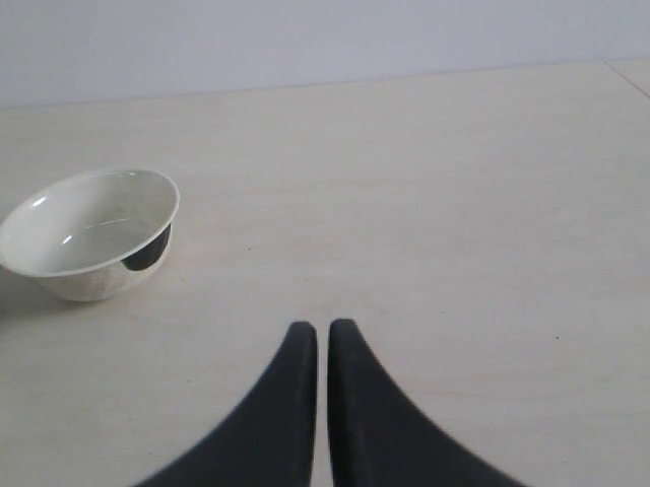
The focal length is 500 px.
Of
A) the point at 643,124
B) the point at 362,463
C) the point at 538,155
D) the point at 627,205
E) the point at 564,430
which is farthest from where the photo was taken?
the point at 643,124

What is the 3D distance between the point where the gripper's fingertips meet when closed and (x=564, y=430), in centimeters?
21.4

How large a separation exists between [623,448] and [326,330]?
0.236 m

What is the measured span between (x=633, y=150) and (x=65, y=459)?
529 millimetres

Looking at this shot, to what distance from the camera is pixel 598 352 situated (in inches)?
12.14

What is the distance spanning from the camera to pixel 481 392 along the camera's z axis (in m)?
0.292

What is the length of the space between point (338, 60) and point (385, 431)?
62.6 cm

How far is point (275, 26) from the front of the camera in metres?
0.618

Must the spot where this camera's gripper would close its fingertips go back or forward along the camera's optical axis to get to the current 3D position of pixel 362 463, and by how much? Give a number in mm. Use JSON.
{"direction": "back", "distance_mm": 57}

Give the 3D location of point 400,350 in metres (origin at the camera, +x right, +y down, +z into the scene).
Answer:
(0.049, 0.081, 0.318)

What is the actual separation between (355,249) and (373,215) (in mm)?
47

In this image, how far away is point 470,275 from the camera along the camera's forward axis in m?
0.367

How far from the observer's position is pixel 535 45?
0.655 meters

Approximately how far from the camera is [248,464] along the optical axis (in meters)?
0.063

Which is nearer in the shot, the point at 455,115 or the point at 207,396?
the point at 207,396

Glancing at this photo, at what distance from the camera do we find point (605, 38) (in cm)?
65.6

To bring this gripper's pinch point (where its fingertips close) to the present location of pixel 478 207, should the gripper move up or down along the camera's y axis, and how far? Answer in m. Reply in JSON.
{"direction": "up", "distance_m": 0.046}

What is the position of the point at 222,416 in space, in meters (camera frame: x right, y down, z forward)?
(-0.058, 0.111, 0.290)

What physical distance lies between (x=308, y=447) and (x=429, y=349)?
0.264 meters

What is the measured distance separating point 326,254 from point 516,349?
15.4 cm

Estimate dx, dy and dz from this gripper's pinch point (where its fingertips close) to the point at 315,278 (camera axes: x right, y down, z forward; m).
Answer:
(-0.006, 0.010, 0.256)

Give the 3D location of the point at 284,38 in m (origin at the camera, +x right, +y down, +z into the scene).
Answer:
(-0.048, -0.232, 0.627)

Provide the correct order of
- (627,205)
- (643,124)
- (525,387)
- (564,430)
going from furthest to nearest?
1. (643,124)
2. (627,205)
3. (525,387)
4. (564,430)

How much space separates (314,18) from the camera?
615 mm

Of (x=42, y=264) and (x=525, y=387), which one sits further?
(x=42, y=264)

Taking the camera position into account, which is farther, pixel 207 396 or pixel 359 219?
pixel 359 219

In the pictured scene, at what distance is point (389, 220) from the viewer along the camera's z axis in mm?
426
